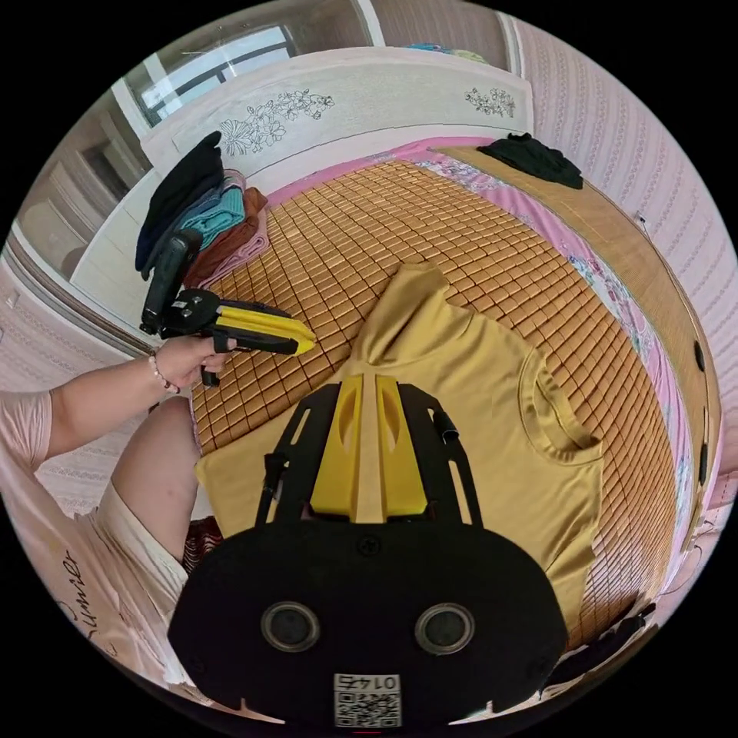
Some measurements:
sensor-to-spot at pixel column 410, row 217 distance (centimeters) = 38.0
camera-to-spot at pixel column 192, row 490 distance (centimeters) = 26.7
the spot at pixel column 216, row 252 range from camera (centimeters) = 36.2
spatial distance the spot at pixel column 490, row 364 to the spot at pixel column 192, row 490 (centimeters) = 52.2
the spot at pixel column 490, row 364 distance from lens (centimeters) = 26.9
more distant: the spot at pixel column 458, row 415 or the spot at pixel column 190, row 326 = spot at pixel column 458, row 415
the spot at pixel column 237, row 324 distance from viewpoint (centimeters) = 18.9
